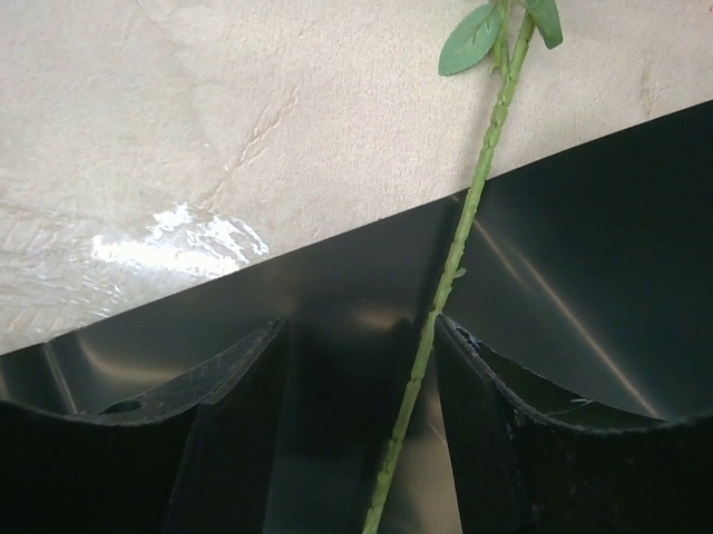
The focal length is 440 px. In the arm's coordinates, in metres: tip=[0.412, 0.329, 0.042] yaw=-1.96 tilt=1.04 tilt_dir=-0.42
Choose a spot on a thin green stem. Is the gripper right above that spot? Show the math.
Thin green stem: pixel (506, 94)
Going straight down, the gripper lands at: (358, 328)
Gap right in the picture ≈ 0.056 m
Gap up in the picture ≈ 0.090 m
Picture right, in the arm's axes = (cos(yaw), sin(yaw)) = (cos(-1.96), sin(-1.96)) = (-0.379, -0.925)
Picture up, in the arm's axes = (-sin(yaw), cos(yaw)) = (0.925, -0.379)
Move = gap right × picture right + gap up × picture up = 0.056 × (-0.379, -0.925) + 0.090 × (0.925, -0.379) = (0.062, -0.086) m
New position = tip + move = (0.412, 0.329) + (0.062, -0.086) = (0.474, 0.243) m
Distance to move = √(0.062² + (-0.086)²) = 0.106 m
Lined up (within 0.02 m)? 0.106 ≥ 0.02, so no
